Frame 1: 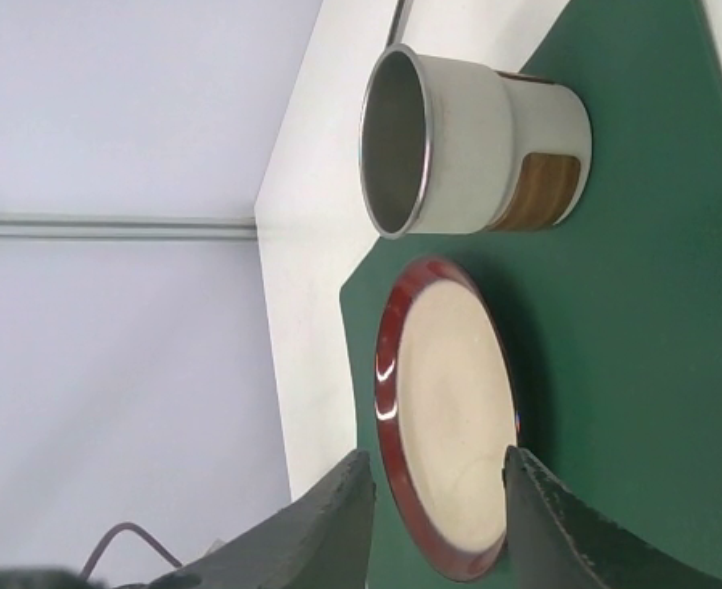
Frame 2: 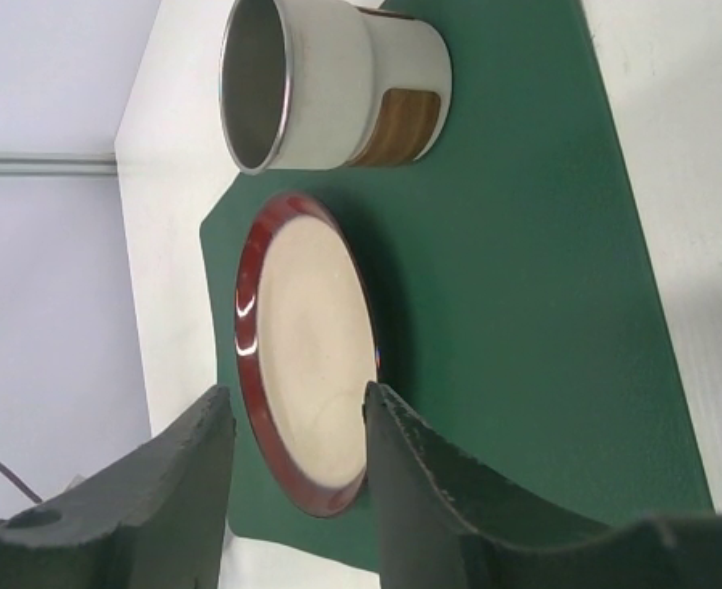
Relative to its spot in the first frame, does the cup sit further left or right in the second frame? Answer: left
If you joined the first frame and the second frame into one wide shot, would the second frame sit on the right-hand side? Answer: yes
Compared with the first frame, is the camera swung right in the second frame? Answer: yes
